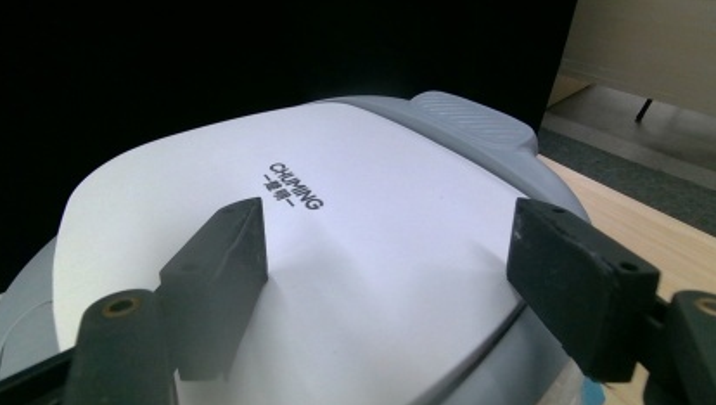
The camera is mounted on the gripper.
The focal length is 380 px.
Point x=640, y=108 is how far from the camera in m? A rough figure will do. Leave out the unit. 1.8
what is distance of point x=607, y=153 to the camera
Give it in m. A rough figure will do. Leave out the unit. 1.6
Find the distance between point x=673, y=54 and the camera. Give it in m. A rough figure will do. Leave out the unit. 1.3
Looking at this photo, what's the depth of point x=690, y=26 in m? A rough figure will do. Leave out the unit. 1.2
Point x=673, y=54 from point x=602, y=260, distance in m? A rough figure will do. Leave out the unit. 1.7
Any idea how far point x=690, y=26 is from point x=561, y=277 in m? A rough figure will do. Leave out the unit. 1.7
